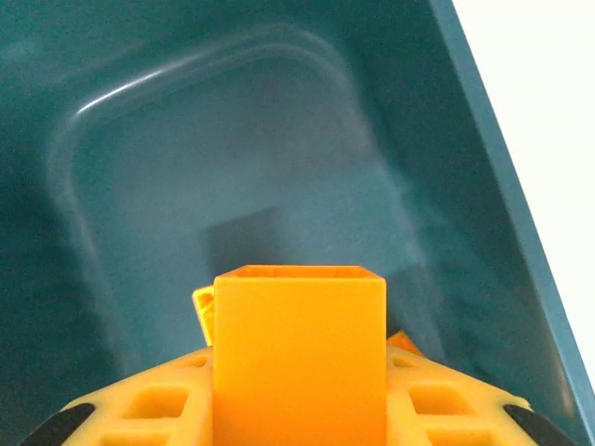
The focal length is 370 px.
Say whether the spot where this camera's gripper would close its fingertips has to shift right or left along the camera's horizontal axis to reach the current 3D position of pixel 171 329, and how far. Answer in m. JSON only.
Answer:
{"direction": "left", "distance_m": 0.056}

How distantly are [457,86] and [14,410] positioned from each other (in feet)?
0.52

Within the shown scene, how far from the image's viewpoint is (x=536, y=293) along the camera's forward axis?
9.4 cm

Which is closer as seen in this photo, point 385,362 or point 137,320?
point 385,362

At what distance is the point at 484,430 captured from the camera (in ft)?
0.18

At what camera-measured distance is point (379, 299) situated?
2.52 inches

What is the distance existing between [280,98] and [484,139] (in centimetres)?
8.8

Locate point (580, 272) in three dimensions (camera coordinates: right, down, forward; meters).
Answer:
(0.126, 0.020, 0.161)

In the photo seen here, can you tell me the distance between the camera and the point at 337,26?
0.453 feet

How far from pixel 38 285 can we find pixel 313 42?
0.14 m

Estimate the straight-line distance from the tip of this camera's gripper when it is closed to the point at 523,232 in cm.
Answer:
6.7

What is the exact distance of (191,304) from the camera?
0.16 m

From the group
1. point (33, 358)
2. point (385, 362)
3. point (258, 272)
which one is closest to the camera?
point (385, 362)

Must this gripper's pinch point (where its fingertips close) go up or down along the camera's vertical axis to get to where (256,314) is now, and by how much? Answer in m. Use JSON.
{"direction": "up", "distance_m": 0.020}

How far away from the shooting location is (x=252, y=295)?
0.06m

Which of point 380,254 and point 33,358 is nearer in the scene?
point 33,358

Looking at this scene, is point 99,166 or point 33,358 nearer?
point 33,358

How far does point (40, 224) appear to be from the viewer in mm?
143

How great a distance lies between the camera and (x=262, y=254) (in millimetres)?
158

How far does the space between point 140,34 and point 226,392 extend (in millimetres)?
126

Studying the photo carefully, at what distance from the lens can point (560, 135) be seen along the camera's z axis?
0.16 metres

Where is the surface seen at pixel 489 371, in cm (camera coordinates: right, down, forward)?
(7.3, 5.5, 13.8)

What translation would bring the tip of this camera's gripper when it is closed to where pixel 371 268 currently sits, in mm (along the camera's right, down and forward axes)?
(31, -17, 65)

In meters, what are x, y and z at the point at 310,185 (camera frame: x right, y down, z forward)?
(0.006, -0.018, 0.156)

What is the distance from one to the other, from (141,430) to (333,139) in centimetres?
12.7

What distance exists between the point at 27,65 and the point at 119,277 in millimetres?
85

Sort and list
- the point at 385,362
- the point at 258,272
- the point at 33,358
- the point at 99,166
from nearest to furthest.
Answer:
the point at 385,362, the point at 258,272, the point at 33,358, the point at 99,166
